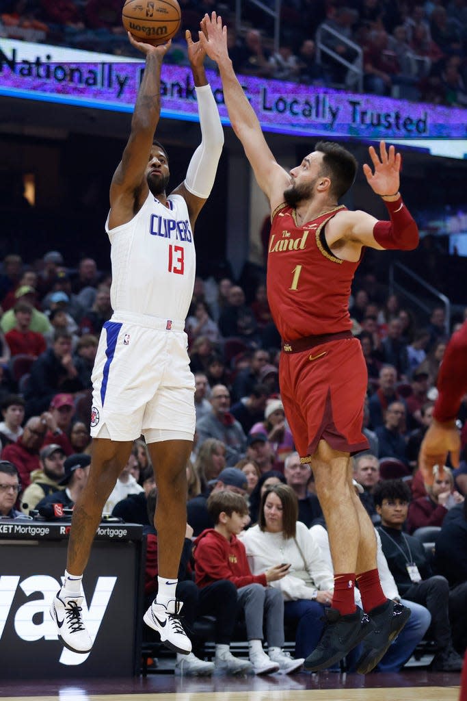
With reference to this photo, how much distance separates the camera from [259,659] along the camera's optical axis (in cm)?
1623

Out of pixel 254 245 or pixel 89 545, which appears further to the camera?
pixel 254 245

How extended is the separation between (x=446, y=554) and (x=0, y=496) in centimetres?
405

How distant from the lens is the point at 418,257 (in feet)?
146

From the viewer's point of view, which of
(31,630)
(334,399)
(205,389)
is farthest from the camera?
(205,389)

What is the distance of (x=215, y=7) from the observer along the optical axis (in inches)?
1569

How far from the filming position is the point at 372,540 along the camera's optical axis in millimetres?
11370

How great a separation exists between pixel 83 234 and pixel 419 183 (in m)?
6.98

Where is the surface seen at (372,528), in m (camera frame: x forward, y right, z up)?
(11.32, 0.71, -0.91)

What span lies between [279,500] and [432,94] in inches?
975

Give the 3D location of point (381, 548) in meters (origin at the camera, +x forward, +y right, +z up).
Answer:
(18.14, 1.20, -1.61)

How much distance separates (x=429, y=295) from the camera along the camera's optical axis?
43389 mm

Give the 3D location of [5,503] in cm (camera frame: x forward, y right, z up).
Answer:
(1622, -166, -111)

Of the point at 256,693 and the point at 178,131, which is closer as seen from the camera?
the point at 256,693

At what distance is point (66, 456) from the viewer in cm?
2135

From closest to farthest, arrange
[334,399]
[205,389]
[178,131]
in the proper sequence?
[334,399]
[205,389]
[178,131]

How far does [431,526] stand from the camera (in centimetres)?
2095

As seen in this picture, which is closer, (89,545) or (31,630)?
(89,545)

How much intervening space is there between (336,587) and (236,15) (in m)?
30.0

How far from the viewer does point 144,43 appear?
12010mm

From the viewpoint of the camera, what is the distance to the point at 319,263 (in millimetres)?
11456

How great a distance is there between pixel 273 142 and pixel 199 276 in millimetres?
3187

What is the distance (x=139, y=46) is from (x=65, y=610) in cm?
301
